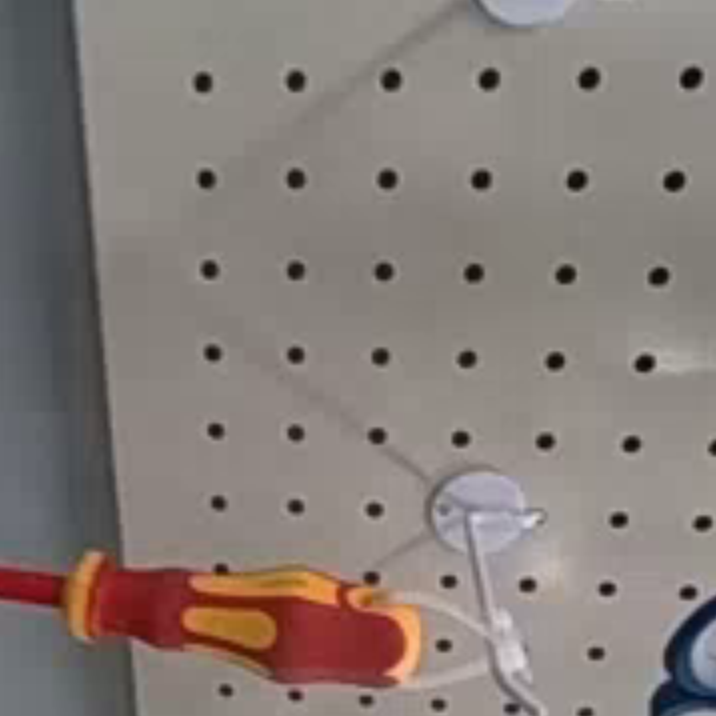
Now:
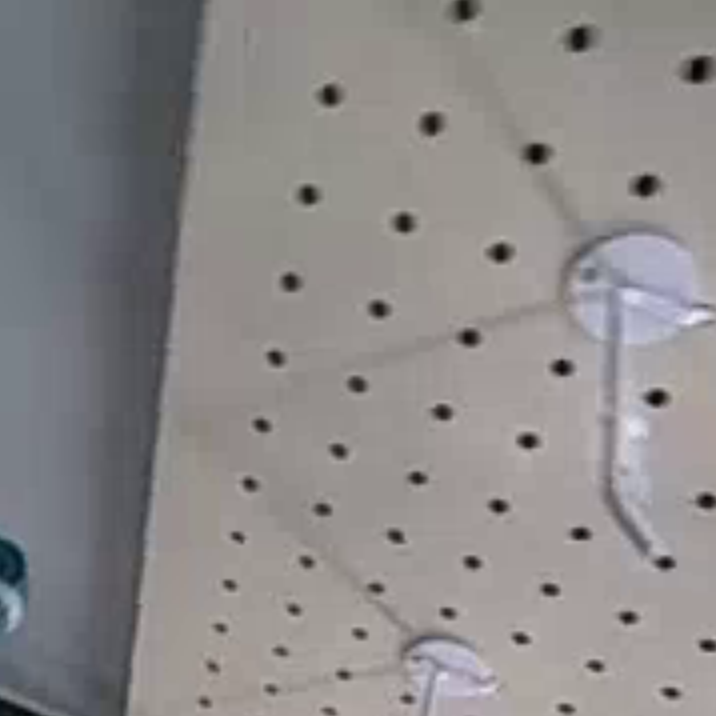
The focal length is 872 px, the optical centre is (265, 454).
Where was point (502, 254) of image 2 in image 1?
[375, 510]
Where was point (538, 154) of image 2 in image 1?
[378, 435]
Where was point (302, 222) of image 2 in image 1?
[219, 524]
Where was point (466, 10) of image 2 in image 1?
[297, 356]
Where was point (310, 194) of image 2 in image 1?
[219, 502]
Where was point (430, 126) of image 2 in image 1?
[294, 435]
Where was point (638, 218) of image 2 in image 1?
[463, 461]
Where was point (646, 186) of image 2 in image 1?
[461, 438]
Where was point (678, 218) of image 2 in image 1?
[491, 454]
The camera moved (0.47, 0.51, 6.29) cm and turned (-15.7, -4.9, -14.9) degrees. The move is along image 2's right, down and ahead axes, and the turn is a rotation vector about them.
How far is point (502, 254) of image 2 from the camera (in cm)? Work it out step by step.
Match in image 1: (375, 510)
Lens distortion: small
Corrected for the turn = (375, 510) rotated by (15.7, 4.9, 14.9) degrees = (467, 308)
Shift in y = 308 - 254 = 54 px
Pixels from centre = 308 - 454 = -146 px
Depth = (focal length · move down - pixels from centre · move ahead) / shift = (872 · 0.51 - (-146) · 6.29) / 54 = (444.72 - (-918.34)) / 54 = 1363.06 / 54 = 25.2 cm
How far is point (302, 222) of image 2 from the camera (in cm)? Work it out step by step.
Match in image 1: (219, 524)
Lens distortion: small
Corrected for the turn = (219, 524) rotated by (15.7, 4.9, 14.9) degrees = (308, 281)
Shift in y = 281 - 222 = 59 px
Pixels from centre = 281 - 454 = -173 px
Depth = (focal length · move down - pixels from centre · move ahead) / shift = (872 · 0.51 - (-173) · 6.29) / 59 = (444.72 - (-1088.17)) / 59 = 1532.89 / 59 = 26.0 cm
